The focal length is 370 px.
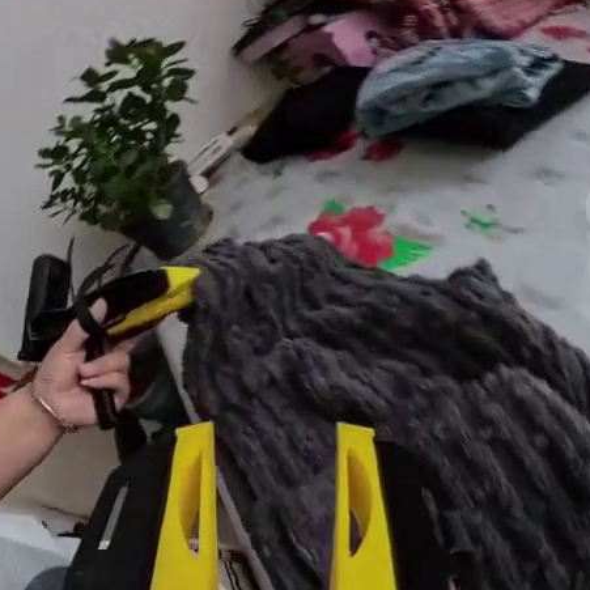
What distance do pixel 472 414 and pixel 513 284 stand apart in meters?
0.194

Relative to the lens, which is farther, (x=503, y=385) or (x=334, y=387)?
(x=334, y=387)

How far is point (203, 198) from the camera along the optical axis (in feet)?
3.385

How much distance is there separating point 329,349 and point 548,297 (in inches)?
9.26

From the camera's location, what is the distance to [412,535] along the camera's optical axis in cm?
6.7

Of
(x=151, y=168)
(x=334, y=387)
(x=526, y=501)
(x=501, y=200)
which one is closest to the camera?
(x=526, y=501)

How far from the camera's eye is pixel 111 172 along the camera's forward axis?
58.5 cm

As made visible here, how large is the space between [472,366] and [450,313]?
51mm

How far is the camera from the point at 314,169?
760 millimetres

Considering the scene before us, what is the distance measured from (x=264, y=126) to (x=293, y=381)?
2.555ft

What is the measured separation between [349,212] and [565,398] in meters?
0.427

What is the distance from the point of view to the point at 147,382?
1.122 meters

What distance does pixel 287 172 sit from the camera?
0.823 m

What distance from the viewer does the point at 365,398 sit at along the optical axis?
31.4 cm

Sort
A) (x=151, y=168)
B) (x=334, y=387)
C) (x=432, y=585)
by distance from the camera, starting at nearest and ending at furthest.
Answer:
(x=432, y=585)
(x=334, y=387)
(x=151, y=168)

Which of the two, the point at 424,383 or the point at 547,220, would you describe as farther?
the point at 547,220

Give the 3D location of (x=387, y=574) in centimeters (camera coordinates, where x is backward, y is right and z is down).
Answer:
(-5.7, 2.1, 5.3)

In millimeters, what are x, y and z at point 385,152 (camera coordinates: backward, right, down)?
(-664, 161, -264)

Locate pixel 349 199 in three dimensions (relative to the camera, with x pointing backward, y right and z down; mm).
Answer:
(-621, 90, -160)

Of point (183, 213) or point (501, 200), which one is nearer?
point (501, 200)

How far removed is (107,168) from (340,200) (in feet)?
1.266

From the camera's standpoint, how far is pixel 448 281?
34.3 centimetres

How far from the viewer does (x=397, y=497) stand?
78 mm
